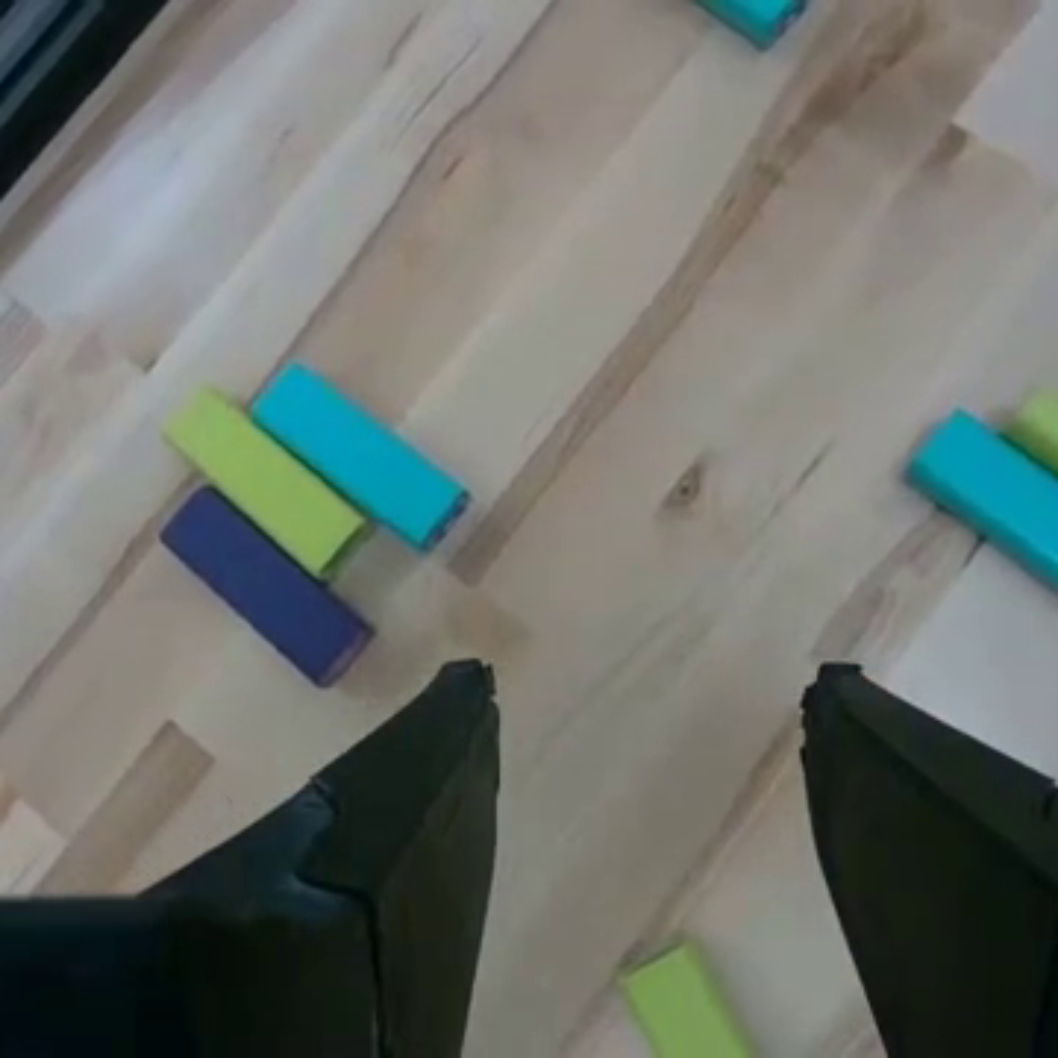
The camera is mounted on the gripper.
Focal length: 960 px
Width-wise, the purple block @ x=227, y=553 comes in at 0.9 inches.
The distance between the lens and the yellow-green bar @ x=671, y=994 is 10.7 inches.
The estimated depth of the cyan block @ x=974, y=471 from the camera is 11.2 inches.
